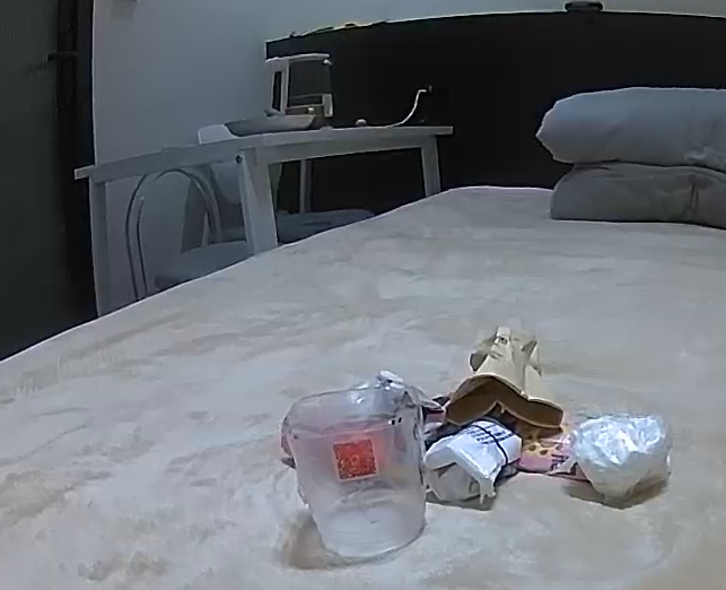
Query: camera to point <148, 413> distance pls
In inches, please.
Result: 22.2 in
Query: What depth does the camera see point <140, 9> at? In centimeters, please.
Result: 188.6 cm
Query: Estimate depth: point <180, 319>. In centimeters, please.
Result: 87.4 cm
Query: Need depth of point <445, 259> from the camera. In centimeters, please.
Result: 112.1 cm
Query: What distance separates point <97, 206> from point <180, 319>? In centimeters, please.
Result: 92.4 cm
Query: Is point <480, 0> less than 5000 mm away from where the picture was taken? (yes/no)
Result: yes
